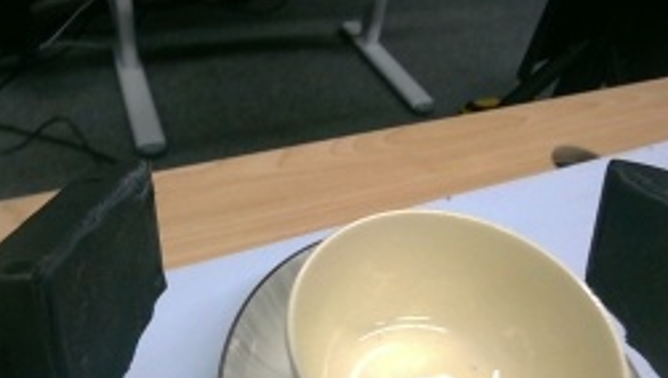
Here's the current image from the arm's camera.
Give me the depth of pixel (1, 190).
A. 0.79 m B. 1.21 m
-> B. 1.21 m
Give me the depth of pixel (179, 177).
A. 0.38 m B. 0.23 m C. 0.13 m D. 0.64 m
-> A. 0.38 m
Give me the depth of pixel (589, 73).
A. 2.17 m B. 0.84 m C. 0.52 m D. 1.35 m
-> D. 1.35 m
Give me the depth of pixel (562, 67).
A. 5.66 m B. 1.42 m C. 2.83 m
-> B. 1.42 m
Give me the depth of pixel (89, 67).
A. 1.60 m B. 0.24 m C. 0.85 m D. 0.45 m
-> A. 1.60 m
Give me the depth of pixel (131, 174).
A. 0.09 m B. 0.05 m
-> A. 0.09 m
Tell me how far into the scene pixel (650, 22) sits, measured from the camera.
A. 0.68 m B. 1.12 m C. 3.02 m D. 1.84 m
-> B. 1.12 m
